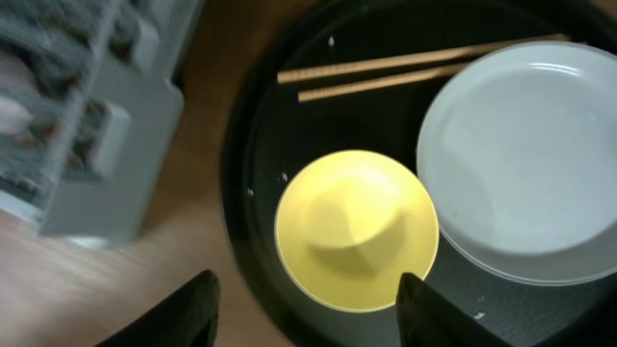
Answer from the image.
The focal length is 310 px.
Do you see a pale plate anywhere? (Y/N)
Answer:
Y
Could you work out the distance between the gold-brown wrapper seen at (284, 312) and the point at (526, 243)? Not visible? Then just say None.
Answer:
None
